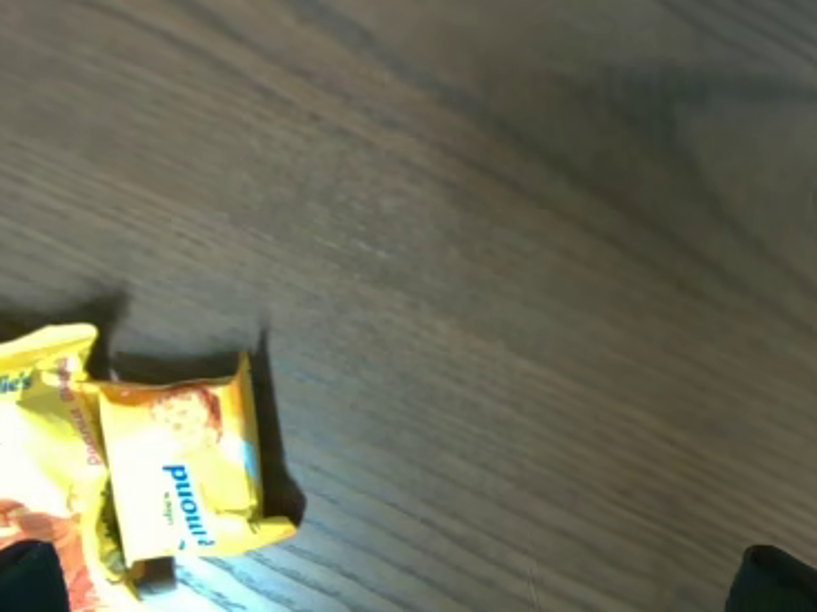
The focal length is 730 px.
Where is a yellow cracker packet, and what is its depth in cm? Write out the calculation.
Location: (179, 428)
Endpoints: (178, 386), (211, 554)
Size in pixels = √((211 − 178)² + (554 − 386)²) = 171 px
Physical size ≈ 6.1 cm
Distance = focal length × physical size ÷ size in pixels = 730 × 6.1 ÷ 171 = 26.0 cm
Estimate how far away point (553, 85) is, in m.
0.284
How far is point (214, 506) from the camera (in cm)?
25.4
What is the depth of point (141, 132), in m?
0.279
